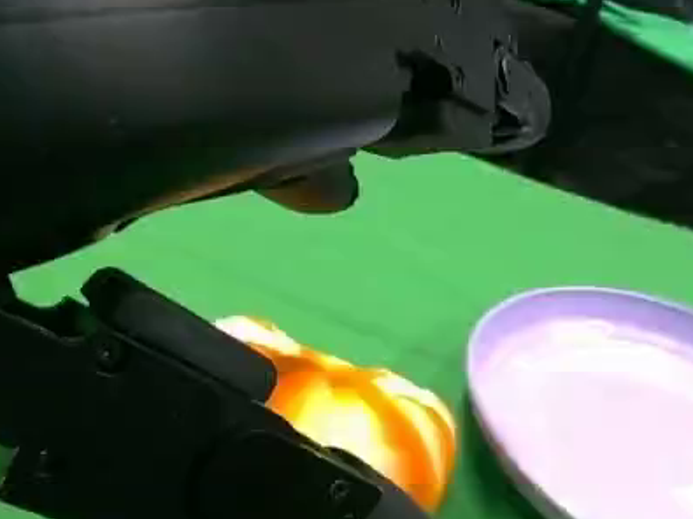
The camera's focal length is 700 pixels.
Query: How far away does the surface at (x=650, y=433) sit from the point where this was shot?
1) 9.0 cm 2) 16.4 cm 3) 53.6 cm 4) 29.6 cm
Result: 4
Query: So how much further back is the surface at (x=516, y=393) than the surface at (x=420, y=118), then?
1) 16.4 cm 2) 27.7 cm
Result: 1
Query: What distance separates the surface at (x=74, y=283) from the camera?
1) 60.3 cm 2) 32.8 cm
Result: 2
Query: Distance from the surface at (x=425, y=267) to the surface at (x=420, y=118)?
1) 13.3 cm 2) 27.9 cm
Result: 2
